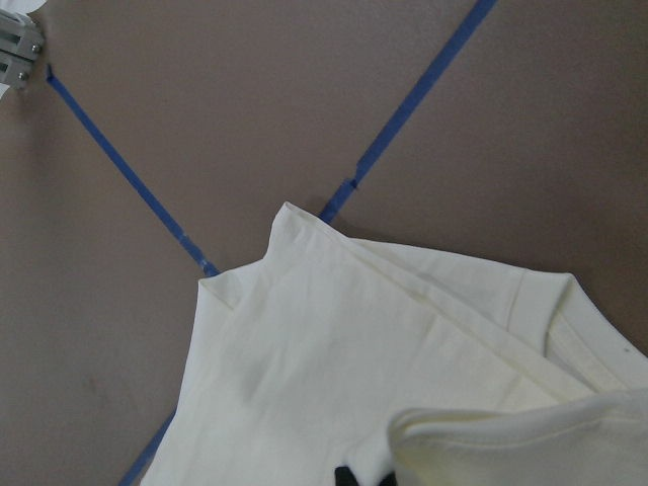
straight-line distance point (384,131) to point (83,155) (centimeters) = 31.1
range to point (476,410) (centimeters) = 25.9
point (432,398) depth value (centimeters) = 27.9
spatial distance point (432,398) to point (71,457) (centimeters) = 36.5
